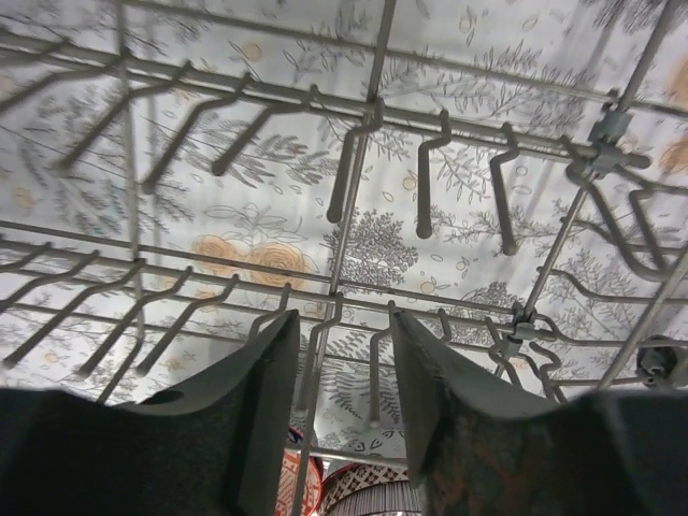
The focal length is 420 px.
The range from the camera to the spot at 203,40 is 20.7cm.
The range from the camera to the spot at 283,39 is 20.5cm.
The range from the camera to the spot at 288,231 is 25.9cm.
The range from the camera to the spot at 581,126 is 22.1cm.
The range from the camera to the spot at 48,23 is 20.5cm.
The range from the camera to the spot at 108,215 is 25.8cm.
